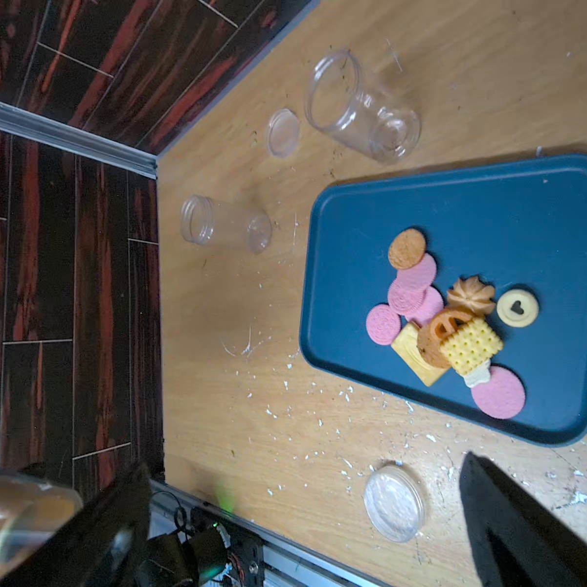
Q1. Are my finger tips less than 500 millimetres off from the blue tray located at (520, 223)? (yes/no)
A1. yes

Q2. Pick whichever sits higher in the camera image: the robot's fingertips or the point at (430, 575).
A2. the robot's fingertips

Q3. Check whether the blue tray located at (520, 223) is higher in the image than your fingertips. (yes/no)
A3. yes

